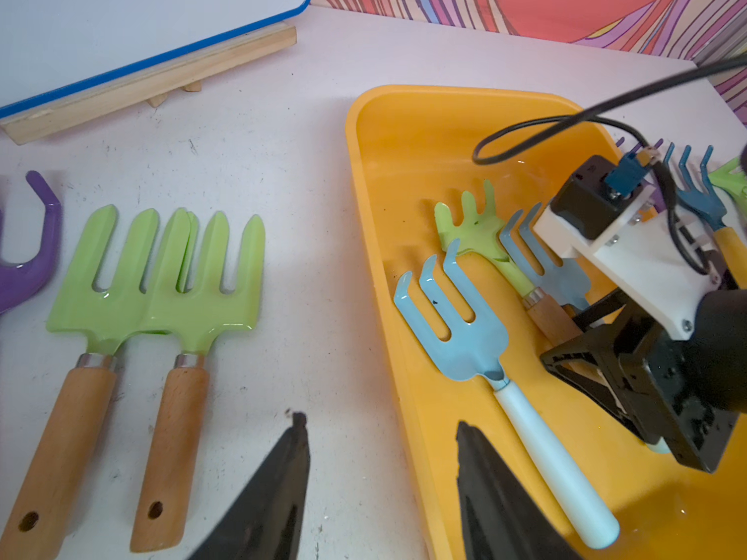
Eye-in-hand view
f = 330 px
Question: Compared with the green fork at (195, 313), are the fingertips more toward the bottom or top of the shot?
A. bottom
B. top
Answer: A

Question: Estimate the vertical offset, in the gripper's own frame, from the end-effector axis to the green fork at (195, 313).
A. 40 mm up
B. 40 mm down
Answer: B

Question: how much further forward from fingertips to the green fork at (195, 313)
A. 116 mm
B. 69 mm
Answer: A

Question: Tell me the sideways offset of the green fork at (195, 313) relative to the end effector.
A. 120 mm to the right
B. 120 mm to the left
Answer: B

